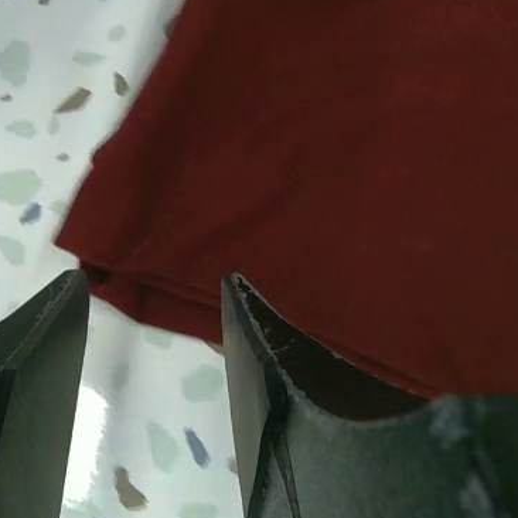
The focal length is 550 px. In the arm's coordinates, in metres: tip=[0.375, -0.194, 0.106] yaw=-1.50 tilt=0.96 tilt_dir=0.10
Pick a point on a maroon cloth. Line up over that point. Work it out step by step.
Maroon cloth: pixel (377, 123)
Going straight down, the gripper lands at: (168, 276)
Offset right in the image ≈ 0.086 m
Offset up in the image ≈ 0.061 m
Image right, in the arm's axes = (cos(yaw), sin(yaw)) = (cos(-1.50), sin(-1.50)) = (0.071, -0.997)
Image up, in the arm's axes = (-sin(yaw), cos(yaw)) = (0.997, 0.071)
Move = offset right × image right + offset up × image up = 0.086 × (0.071, -0.997) + 0.061 × (0.997, 0.071) = (0.067, -0.081) m
New position = tip + move = (0.375, -0.194) + (0.067, -0.081) = (0.442, -0.275) m
Length of the move = √(0.067² + (-0.081)²) = 0.105 m
Lined up already (within 0.02 m)? 0.105 ≥ 0.02, so no
